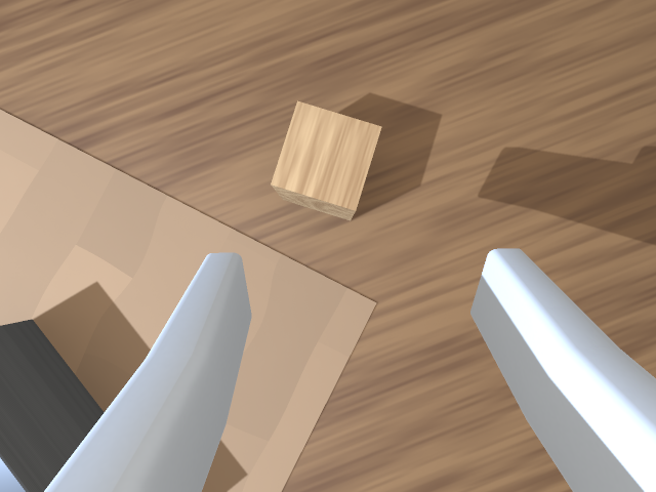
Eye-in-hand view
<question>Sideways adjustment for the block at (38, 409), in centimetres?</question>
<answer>15.2 left</answer>
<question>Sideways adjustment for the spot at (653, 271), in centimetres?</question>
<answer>18.7 right</answer>
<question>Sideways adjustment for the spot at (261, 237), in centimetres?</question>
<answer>4.7 left</answer>
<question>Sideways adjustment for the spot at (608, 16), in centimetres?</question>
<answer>16.6 right</answer>
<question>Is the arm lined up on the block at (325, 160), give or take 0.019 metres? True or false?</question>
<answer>True.</answer>
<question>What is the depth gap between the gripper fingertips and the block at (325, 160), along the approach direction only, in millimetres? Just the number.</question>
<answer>93</answer>
